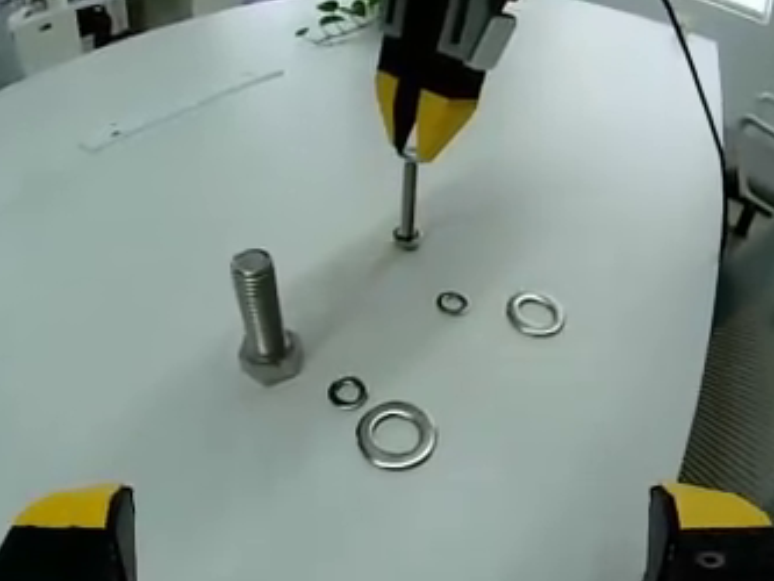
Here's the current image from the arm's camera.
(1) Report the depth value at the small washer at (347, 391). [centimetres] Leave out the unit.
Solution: 24
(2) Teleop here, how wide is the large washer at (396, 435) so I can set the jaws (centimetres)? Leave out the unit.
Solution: 4
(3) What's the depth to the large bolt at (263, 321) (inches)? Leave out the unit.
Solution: 9
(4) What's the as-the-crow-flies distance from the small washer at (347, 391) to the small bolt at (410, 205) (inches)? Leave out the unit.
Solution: 5
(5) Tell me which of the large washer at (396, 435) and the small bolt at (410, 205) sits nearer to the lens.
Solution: large washer
